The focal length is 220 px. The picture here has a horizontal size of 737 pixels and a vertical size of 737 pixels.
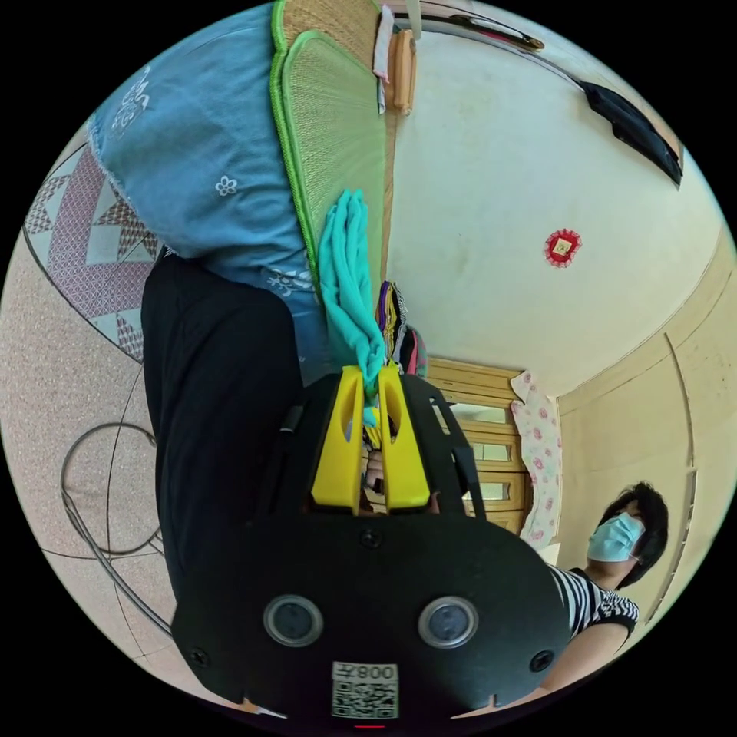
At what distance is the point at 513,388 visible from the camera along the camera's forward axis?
2110mm

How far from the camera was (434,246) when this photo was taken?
4.034 feet

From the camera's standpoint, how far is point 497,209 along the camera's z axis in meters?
0.896

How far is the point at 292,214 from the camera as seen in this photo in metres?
0.210

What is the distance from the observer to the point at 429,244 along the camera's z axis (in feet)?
4.024

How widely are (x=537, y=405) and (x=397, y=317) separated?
2.031 meters

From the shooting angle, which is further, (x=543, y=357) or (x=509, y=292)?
(x=543, y=357)

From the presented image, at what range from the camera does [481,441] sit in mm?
1906

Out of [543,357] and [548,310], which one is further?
[543,357]

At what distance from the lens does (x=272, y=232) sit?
0.223 metres

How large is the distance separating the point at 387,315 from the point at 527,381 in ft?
6.470

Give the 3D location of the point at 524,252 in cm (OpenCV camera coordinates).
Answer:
(101.6, -80.5, 107.3)

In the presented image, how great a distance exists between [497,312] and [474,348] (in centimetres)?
53.1

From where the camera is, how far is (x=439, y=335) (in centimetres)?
201.0

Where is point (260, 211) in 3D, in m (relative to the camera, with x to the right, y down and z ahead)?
(-0.133, -0.195, 0.194)

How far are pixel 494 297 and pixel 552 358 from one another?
49.10 inches

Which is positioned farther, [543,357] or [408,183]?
[543,357]

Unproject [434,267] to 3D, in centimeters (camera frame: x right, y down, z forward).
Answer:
(45.2, -75.3, 138.2)

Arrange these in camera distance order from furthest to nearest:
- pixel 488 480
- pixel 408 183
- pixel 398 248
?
pixel 488 480
pixel 398 248
pixel 408 183

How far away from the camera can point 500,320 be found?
5.478ft

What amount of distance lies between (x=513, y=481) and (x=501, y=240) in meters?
2.133

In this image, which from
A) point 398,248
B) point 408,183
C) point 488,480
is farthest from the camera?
point 488,480

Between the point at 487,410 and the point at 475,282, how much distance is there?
1.324 metres
